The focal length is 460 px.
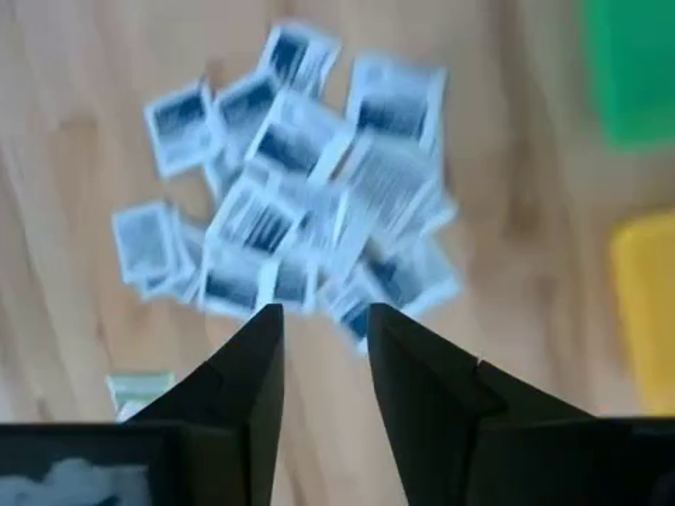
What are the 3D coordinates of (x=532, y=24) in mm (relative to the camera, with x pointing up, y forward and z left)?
(118, 244, -99)

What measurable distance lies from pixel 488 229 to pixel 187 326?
0.682 feet

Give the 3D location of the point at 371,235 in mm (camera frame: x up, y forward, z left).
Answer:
(10, 276, -20)

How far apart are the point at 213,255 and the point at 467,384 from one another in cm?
24.9

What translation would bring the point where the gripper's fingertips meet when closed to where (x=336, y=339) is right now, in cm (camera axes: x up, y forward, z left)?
(-3.8, 18.9, 0.1)

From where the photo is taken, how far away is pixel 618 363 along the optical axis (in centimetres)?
27.2

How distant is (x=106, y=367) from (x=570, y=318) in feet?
1.05

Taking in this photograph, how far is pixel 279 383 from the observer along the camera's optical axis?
85 mm

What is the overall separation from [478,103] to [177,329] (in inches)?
9.55

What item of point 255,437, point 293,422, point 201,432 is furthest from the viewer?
point 293,422

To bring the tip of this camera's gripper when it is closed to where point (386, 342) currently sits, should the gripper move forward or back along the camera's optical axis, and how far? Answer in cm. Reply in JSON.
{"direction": "back", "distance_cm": 1.8}

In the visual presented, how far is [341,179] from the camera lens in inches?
10.72

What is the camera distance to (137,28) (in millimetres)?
281

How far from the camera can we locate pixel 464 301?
28.0cm

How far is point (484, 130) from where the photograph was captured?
25.9 cm

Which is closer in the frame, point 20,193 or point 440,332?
point 440,332

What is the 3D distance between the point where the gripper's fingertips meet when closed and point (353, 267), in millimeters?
175

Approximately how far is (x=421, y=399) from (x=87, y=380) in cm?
34.9

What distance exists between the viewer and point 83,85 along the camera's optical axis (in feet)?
0.97

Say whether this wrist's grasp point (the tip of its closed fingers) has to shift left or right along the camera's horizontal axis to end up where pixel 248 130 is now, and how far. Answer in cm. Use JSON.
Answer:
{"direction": "left", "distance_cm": 5.5}

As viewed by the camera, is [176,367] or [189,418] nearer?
[189,418]

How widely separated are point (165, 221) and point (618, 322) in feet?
0.91

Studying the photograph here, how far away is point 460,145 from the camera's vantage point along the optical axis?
0.861 ft

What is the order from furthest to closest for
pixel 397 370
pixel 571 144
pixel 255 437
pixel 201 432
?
pixel 571 144 → pixel 397 370 → pixel 255 437 → pixel 201 432

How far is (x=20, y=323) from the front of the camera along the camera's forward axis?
34.5 centimetres

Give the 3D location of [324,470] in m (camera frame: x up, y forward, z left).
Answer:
(-0.152, 0.321, 0.010)

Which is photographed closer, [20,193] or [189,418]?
[189,418]
